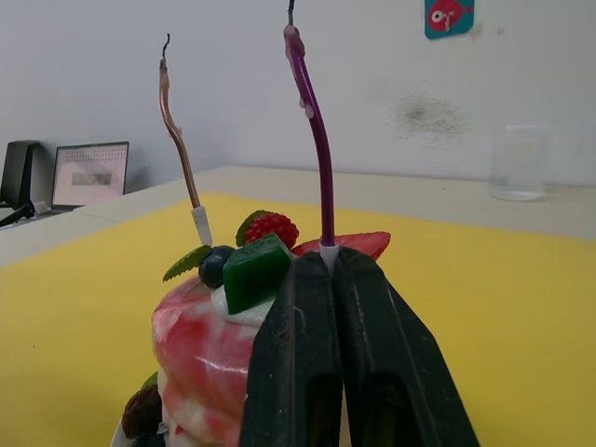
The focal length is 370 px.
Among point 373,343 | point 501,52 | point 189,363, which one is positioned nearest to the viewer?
point 373,343

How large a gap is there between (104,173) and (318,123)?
1.12 m

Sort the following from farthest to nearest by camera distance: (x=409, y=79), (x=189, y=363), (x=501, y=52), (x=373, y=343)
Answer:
(x=409, y=79) → (x=501, y=52) → (x=189, y=363) → (x=373, y=343)

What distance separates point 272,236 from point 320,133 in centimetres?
4.4

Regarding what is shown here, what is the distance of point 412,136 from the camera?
2.100 feet

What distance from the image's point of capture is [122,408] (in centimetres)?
17.1

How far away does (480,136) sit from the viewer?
578mm

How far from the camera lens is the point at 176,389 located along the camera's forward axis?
113 millimetres

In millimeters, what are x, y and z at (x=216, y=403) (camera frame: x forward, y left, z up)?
(103, 23, -52)

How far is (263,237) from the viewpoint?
0.12m

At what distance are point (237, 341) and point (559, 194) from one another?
55.4cm

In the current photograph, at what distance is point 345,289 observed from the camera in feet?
0.25

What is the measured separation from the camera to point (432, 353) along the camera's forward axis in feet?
0.21

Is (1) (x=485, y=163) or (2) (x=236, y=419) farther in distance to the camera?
(1) (x=485, y=163)

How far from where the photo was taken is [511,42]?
0.52 metres

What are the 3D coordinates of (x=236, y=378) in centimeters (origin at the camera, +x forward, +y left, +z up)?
(9.9, 1.7, -4.3)

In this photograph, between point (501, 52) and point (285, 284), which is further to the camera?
point (501, 52)

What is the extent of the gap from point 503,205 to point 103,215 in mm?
572

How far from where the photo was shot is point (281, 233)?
5.31 inches

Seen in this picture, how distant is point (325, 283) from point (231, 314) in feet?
0.14

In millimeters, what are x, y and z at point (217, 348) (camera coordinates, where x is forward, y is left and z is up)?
(104, 23, -37)

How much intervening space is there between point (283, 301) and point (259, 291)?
0.04 m

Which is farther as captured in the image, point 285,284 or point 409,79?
point 409,79
